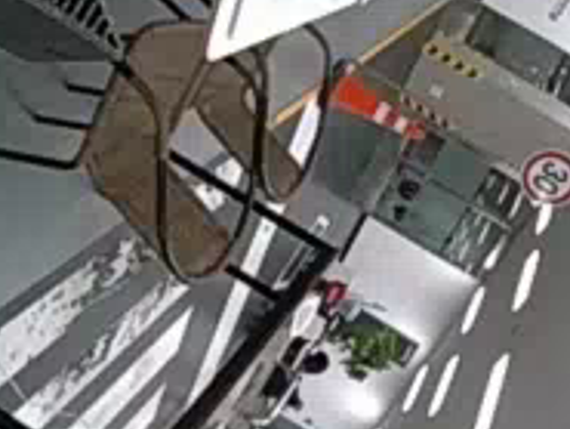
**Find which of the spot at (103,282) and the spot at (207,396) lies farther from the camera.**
The spot at (103,282).

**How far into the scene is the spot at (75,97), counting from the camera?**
2.23 m.

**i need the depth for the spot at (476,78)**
8.06 m.

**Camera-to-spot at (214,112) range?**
2.10 m.

